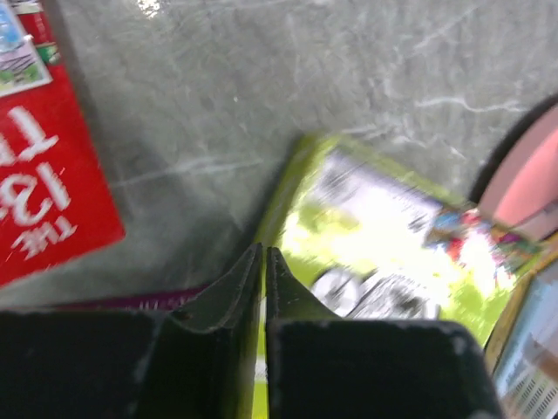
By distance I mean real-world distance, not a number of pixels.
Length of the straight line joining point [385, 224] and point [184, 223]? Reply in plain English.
About 4.0 inches.
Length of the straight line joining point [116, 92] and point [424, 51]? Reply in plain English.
About 6.3 inches.
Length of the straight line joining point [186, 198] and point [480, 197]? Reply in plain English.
About 10.3 inches.
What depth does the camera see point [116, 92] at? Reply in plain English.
I'd say 5.0 inches.
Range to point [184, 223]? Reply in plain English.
Depth: 6.7 inches.
